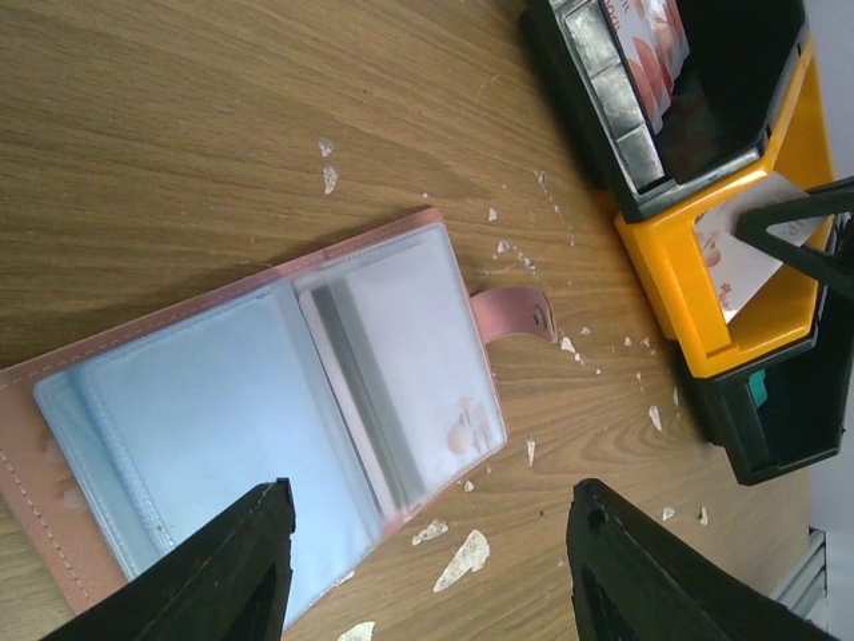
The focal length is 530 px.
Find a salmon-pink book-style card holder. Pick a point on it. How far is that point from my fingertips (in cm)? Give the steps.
Where the fingertips would meet: pixel (429, 513), depth ~ 9.5 cm
Salmon-pink book-style card holder: pixel (330, 373), depth ~ 16.6 cm
Forward = object depth - fingertip depth = 16.6 - 9.5 = 7.1 cm
Right of the fingertips ~ -3.1 cm
Down from the fingertips ~ -1.9 cm
Total distance = sqrt(forward**2 + right**2 + down**2) = sqrt(7.1**2 + (-3.1)**2 + (-1.9)**2) = 8.0 cm
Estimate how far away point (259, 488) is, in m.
0.088
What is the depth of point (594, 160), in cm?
29.3
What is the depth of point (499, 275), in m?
0.238
